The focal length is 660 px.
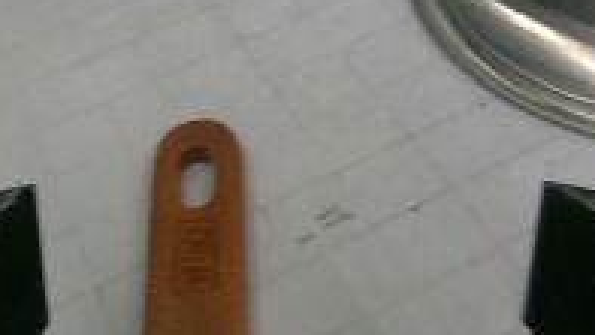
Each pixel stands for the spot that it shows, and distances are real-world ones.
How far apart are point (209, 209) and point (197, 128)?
0.094 ft

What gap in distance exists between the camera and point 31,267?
92 mm

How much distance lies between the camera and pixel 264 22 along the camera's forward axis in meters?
0.22

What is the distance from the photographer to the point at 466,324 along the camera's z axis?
157 mm

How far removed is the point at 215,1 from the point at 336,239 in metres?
0.10

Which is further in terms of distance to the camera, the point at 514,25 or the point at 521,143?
the point at 514,25

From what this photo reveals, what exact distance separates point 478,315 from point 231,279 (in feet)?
0.19

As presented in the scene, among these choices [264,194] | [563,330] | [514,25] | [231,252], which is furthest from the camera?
[514,25]

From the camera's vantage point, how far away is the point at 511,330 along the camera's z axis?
0.16 m

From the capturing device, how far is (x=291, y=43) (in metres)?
0.21

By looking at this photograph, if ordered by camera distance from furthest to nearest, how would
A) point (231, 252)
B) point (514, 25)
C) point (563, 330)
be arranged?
point (514, 25) → point (231, 252) → point (563, 330)

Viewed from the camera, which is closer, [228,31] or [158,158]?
[158,158]

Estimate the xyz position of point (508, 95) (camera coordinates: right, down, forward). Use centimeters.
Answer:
(5.8, -2.0, 19.4)

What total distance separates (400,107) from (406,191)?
0.03 meters

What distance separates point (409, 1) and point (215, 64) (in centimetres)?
6.6

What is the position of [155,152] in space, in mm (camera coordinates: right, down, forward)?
(-42, -4, 189)

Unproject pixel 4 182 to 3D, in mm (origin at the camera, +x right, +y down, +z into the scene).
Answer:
(-86, 4, 185)

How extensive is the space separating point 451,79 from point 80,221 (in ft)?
0.38

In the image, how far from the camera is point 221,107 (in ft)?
0.65

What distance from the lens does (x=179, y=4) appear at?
0.738 ft

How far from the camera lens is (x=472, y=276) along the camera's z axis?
16.4cm

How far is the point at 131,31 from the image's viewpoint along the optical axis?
218 mm

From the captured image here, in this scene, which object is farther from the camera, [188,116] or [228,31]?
[228,31]
